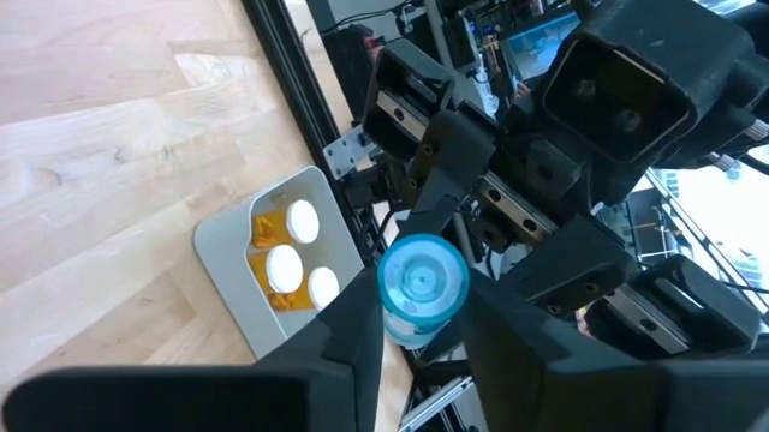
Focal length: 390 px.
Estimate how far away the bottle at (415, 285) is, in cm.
9.2
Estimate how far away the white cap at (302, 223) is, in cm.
40.9
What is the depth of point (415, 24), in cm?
95.7
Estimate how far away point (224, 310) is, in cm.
37.2
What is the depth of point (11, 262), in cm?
23.9
